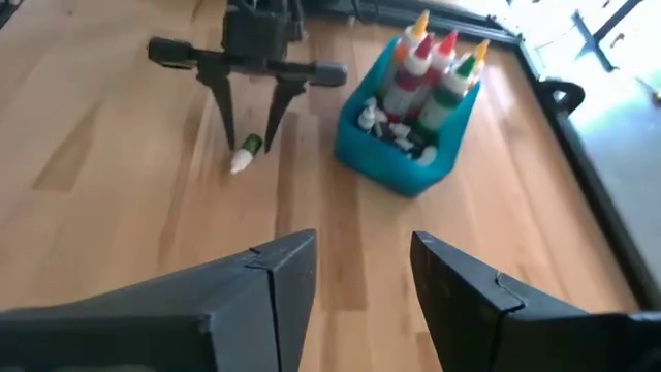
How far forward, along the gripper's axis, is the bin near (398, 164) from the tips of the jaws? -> Estimated 23.0 centimeters.
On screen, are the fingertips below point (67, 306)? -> No.
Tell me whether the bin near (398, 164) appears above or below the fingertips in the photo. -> The bin near (398, 164) appears above the fingertips in the photo.
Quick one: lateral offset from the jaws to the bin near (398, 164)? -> My estimate is 5.1 centimeters right.
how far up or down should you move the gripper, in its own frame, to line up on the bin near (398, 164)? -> You'd move 4.2 centimeters down.
